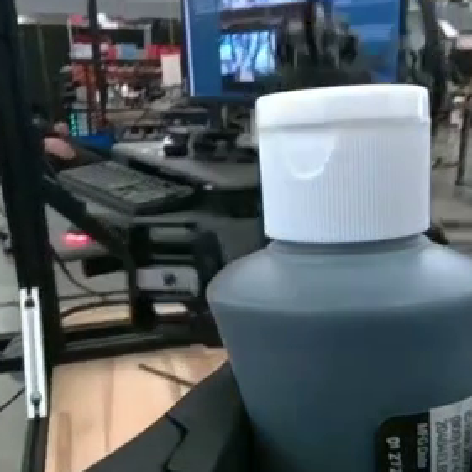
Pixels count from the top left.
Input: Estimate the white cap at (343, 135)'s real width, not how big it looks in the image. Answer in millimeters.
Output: 25mm
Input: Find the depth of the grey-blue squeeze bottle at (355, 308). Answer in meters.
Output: 0.072m
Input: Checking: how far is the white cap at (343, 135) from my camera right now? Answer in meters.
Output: 0.074m
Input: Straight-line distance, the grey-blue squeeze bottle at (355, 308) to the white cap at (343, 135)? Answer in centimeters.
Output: 2.4cm
